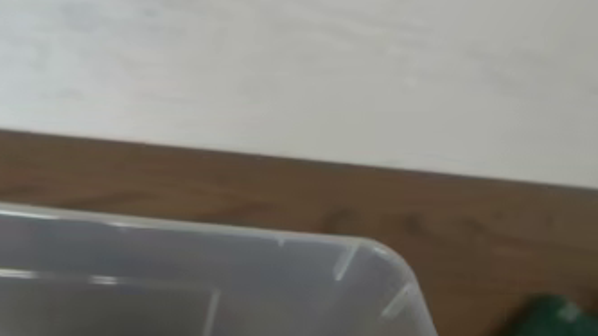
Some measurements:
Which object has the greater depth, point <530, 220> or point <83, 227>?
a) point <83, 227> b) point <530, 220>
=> b)
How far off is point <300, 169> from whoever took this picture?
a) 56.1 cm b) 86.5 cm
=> a)
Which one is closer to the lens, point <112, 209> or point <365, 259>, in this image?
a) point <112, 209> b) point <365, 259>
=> b)
